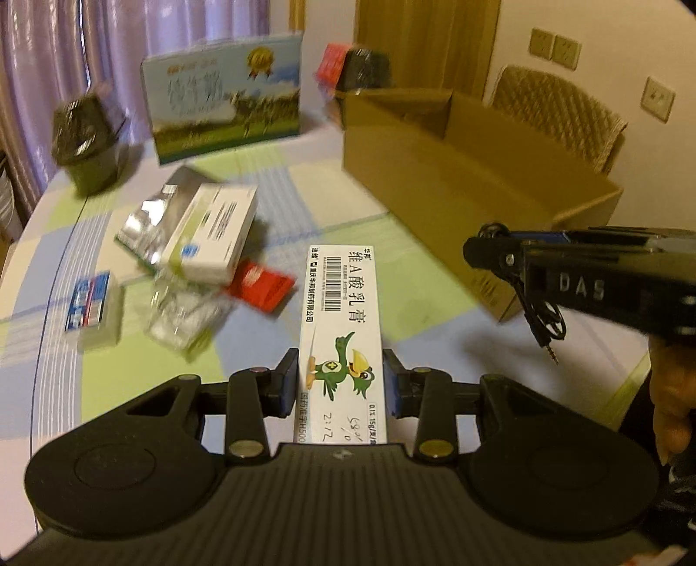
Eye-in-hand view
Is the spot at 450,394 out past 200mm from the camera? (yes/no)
No.
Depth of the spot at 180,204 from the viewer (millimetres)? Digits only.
334
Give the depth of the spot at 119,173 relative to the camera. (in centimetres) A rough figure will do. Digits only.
47
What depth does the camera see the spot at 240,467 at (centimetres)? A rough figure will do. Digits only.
5
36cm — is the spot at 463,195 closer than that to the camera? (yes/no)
Yes.
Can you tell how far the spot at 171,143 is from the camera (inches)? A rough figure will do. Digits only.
19
